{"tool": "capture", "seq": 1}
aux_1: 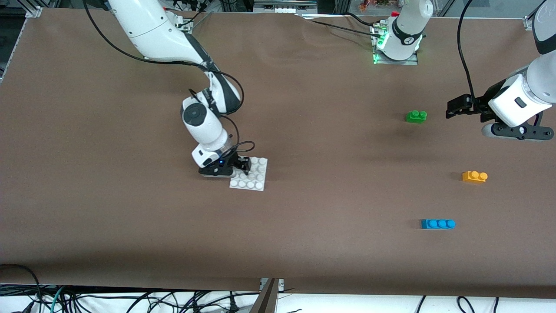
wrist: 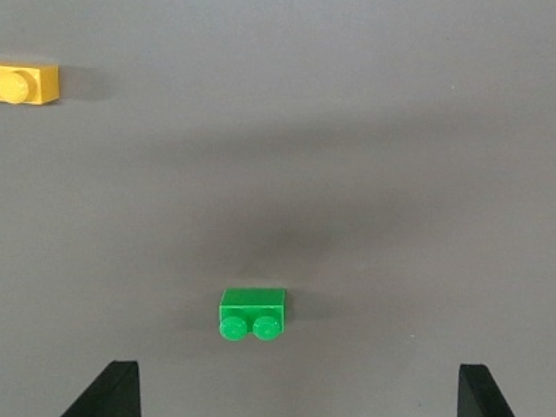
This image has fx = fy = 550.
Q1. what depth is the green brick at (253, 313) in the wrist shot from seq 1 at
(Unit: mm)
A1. The green brick at (253, 313) in the wrist shot from seq 1 sits about 546 mm away.

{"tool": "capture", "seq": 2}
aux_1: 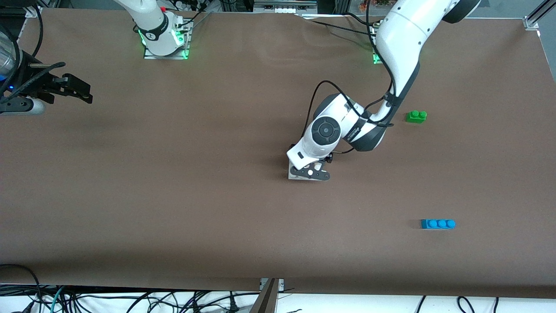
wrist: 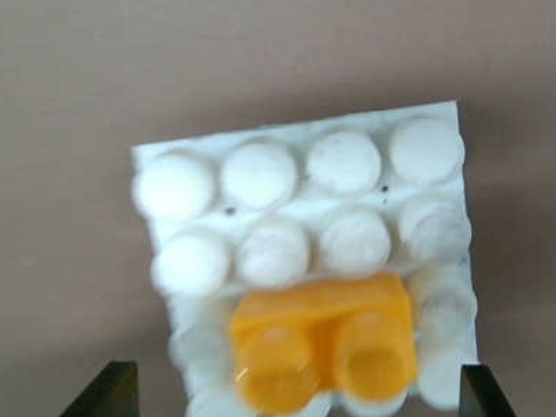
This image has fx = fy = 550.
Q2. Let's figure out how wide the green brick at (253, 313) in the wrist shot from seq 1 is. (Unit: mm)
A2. Something like 65 mm.

